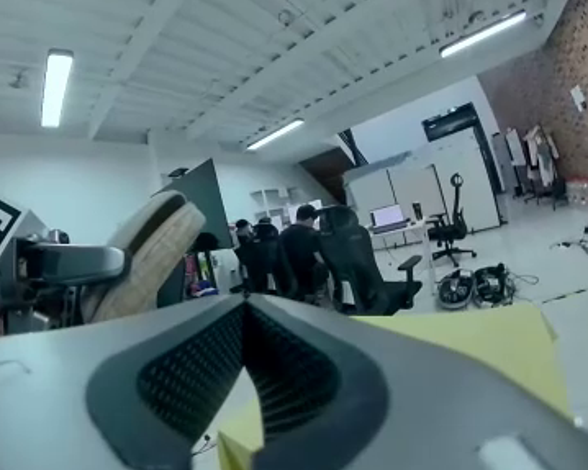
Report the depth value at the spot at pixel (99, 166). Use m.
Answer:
2.582 meters
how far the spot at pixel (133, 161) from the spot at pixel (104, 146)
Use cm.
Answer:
48.0 centimeters
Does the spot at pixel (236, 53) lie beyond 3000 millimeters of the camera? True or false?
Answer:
False
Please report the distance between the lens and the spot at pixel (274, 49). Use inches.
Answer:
85.6 inches
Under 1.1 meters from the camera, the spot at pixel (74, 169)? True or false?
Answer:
False
